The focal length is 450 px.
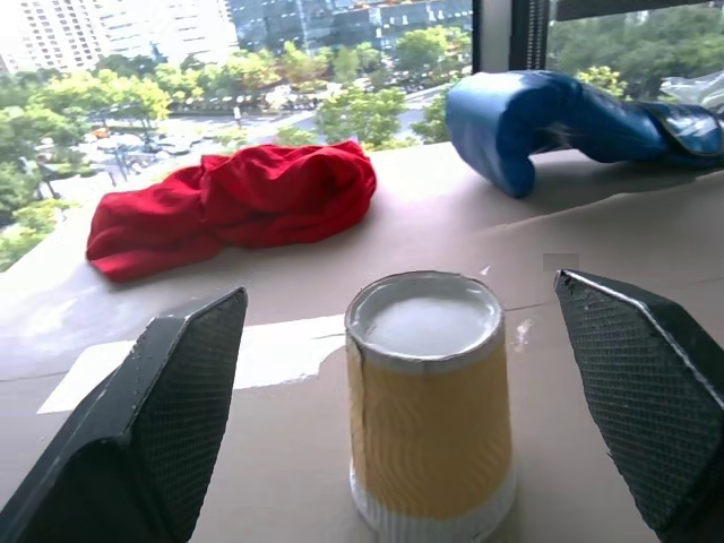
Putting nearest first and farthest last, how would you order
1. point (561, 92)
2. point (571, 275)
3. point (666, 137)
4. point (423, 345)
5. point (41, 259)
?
1. point (571, 275)
2. point (423, 345)
3. point (561, 92)
4. point (666, 137)
5. point (41, 259)

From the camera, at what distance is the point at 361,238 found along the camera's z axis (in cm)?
41.5

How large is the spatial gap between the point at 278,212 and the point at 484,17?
64.2 cm

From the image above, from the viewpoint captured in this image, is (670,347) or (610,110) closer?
(670,347)

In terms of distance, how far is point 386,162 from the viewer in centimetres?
57.8

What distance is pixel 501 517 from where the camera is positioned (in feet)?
0.554

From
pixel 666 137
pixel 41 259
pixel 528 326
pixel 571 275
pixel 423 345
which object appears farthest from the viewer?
pixel 41 259

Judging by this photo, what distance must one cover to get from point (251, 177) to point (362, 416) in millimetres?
298

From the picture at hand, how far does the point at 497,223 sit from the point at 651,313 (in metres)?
0.344

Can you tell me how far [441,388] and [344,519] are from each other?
0.085m

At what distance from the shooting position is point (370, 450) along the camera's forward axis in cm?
16.0

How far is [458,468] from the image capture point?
15.0 cm

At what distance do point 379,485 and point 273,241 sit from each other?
282 millimetres

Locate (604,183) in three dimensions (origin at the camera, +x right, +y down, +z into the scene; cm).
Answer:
(23.9, -9.1, 43.6)

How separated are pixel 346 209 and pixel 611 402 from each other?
0.358 m

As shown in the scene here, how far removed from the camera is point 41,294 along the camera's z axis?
1.329ft

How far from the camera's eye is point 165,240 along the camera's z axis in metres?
0.389

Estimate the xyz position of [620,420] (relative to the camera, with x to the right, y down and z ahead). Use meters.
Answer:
(0.045, 0.025, 0.078)

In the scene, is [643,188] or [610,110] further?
[643,188]

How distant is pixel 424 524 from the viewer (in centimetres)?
16.1

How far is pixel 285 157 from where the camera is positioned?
0.432 m

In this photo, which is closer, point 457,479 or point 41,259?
point 457,479

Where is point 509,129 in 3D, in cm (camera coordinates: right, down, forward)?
(12.3, -12.3, 37.2)
